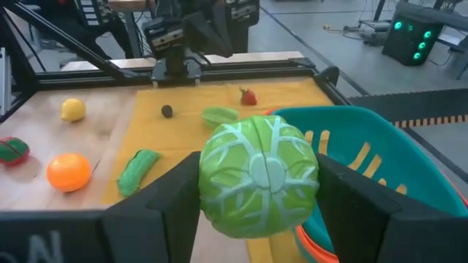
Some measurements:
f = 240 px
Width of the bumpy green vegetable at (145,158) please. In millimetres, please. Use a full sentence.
The physical width of the bumpy green vegetable at (145,158) comes out to 29 mm.
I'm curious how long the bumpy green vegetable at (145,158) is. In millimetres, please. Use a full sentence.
In the real world, the longest dimension of the bumpy green vegetable at (145,158) is about 79 mm.
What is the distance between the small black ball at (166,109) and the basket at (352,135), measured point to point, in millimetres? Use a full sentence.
The estimated distance from the basket at (352,135) to the small black ball at (166,109) is 345 mm.
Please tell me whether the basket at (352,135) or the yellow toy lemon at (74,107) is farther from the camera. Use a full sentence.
Out of the basket at (352,135) and the yellow toy lemon at (74,107), the one further from the camera is the yellow toy lemon.
